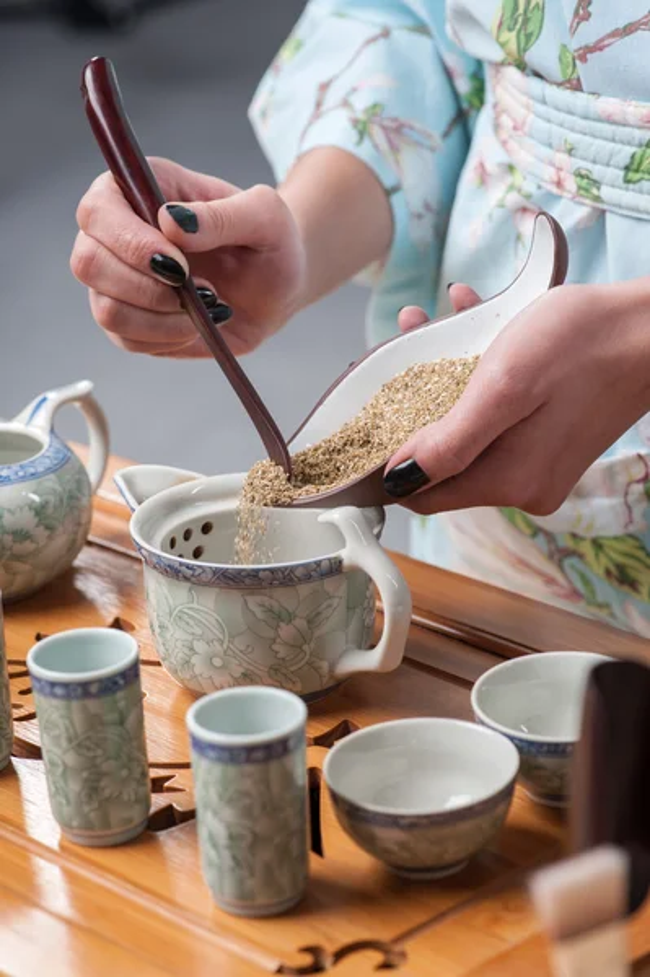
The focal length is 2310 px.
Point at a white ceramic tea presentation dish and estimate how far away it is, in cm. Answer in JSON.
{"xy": [429, 349], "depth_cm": 89.3}
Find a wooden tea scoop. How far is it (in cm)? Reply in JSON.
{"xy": [147, 210], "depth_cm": 88.6}
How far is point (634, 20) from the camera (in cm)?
88.9
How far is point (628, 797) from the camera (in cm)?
61.8
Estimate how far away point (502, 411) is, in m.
0.798
